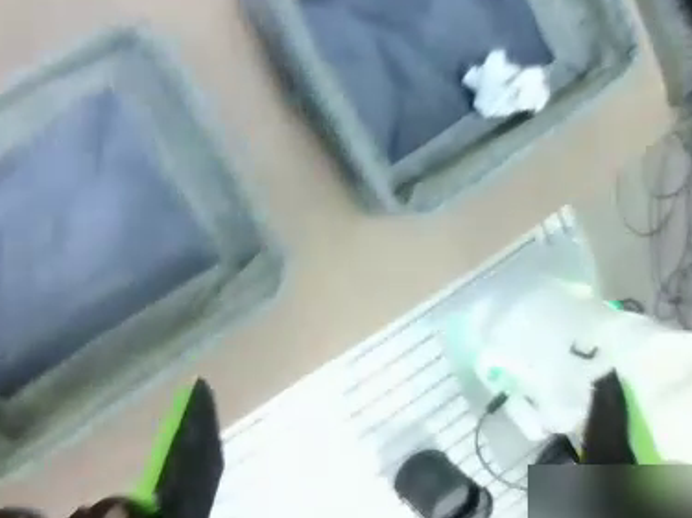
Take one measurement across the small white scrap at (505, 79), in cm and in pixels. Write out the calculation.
True span: about 5.6 cm
Edges: (502, 51), (511, 115)
Span in pixels = sqrt((511 - 502)^2 + (115 - 51)^2) = 65 px
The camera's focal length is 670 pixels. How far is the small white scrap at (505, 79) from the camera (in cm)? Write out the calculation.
Depth = focal length * true span / span in pixels = 670 * 5.6 / 65 = 57.7 cm
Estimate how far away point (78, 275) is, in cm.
47.0
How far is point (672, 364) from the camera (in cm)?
55.8
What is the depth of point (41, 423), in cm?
45.2
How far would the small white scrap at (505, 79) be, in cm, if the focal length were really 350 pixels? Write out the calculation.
Depth = focal length * true span / span in pixels = 350 * 5.6 / 65 = 30.2 cm
